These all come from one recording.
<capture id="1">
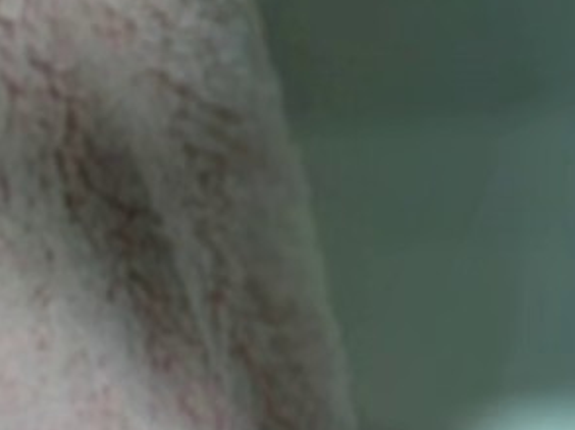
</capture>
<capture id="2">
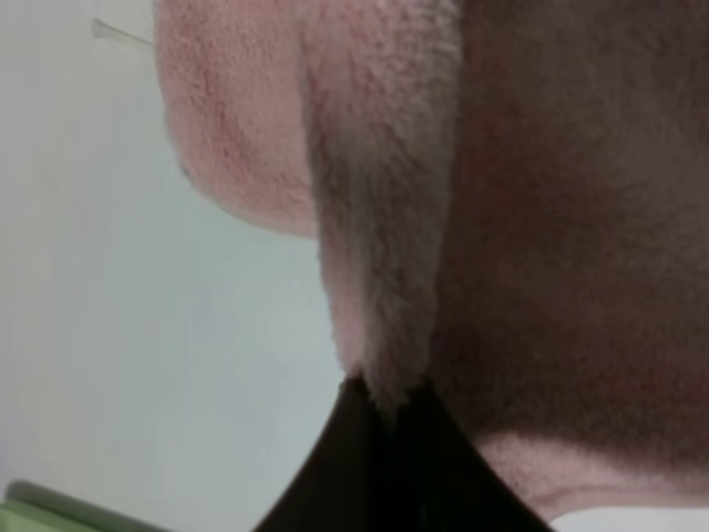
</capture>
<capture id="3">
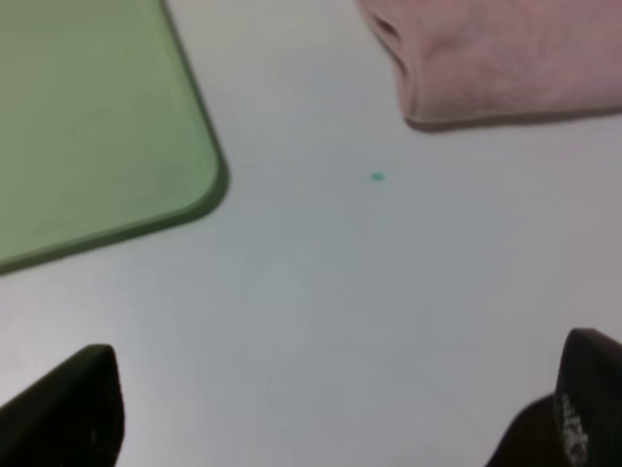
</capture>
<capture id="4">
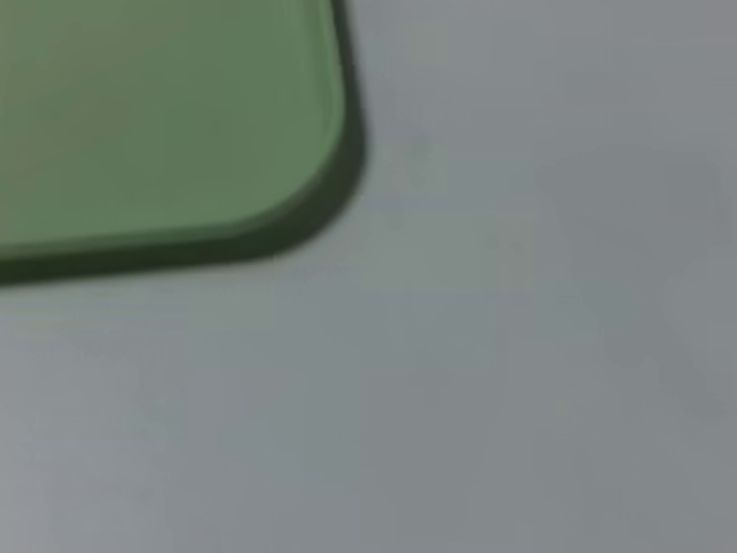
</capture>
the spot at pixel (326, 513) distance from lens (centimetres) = 35.7
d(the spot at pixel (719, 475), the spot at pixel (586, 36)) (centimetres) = 11.6
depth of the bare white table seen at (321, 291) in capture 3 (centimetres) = 36.2
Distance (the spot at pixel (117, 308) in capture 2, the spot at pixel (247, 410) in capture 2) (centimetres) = 7.5
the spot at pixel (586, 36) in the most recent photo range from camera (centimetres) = 41.0
